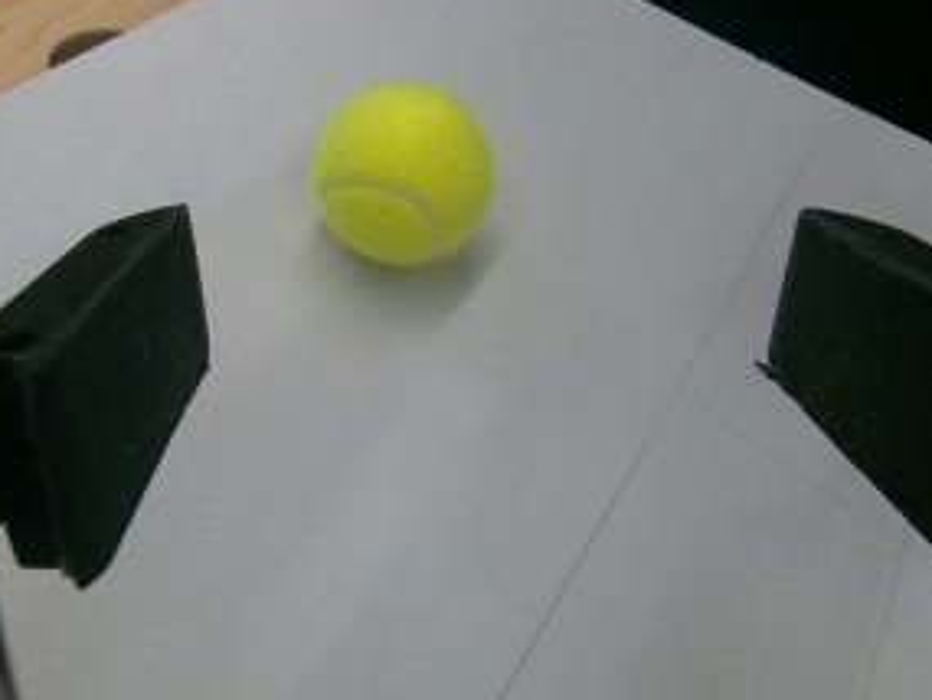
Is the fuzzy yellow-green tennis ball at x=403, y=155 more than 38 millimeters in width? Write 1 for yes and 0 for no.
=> 1
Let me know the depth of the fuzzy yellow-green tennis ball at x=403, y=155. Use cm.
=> Roughly 23 centimeters from the viewpoint.
